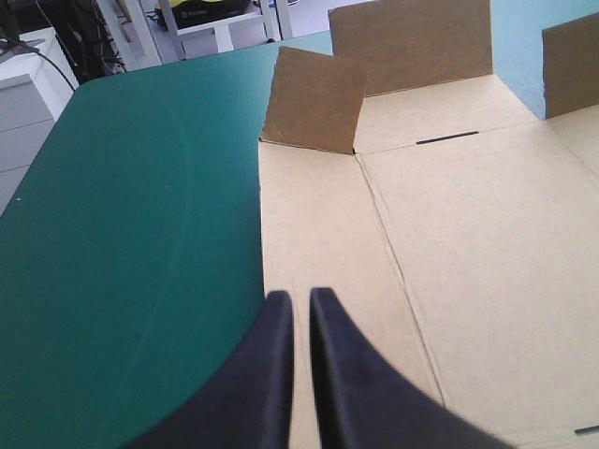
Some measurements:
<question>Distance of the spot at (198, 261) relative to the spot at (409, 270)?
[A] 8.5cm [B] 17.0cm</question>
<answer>[B]</answer>
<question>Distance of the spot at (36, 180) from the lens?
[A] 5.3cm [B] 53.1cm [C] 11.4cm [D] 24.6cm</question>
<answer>[B]</answer>
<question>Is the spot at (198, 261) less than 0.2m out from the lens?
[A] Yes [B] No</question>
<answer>[B]</answer>
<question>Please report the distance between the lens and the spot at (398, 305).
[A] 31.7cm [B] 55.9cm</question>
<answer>[A]</answer>
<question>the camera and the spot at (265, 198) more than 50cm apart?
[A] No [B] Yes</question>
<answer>[A]</answer>
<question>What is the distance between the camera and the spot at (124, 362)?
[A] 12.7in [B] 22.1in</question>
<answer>[A]</answer>
